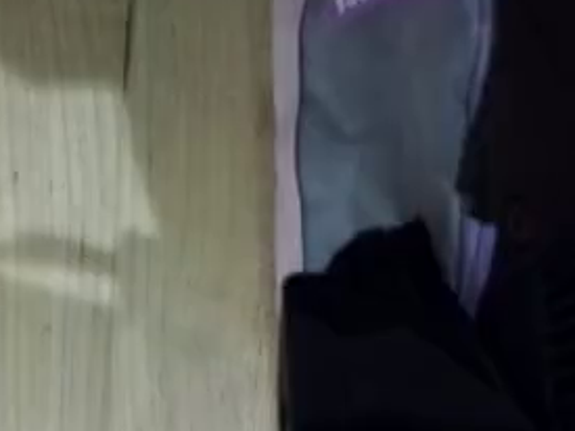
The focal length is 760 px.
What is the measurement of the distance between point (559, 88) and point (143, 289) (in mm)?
182

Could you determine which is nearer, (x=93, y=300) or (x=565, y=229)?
(x=565, y=229)

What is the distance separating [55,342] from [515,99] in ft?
0.635

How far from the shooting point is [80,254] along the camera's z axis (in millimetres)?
255

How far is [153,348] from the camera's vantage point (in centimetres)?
26.4

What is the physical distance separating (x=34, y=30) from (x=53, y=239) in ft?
0.225

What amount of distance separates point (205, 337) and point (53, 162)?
8.0cm

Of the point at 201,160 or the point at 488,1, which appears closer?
the point at 488,1

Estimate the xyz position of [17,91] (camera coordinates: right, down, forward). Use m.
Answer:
(-0.088, -0.040, 0.244)

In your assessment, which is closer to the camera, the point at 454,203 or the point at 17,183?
the point at 454,203

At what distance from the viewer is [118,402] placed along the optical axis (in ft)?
0.865

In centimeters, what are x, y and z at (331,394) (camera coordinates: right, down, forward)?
(0.8, 3.1, 13.3)

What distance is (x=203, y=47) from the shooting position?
0.253m

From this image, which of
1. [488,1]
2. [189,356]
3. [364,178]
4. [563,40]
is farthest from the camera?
[189,356]

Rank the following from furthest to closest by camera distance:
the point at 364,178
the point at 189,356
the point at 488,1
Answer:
the point at 189,356 → the point at 364,178 → the point at 488,1

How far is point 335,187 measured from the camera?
215 mm

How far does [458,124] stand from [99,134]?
12.5 centimetres

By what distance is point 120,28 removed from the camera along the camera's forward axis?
24.7cm

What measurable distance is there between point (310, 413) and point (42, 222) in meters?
0.152

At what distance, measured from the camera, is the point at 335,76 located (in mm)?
205

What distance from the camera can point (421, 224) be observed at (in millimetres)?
190

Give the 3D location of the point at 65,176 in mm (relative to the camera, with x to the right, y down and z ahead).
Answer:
(-73, -13, 250)

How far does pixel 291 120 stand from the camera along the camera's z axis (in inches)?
10.34
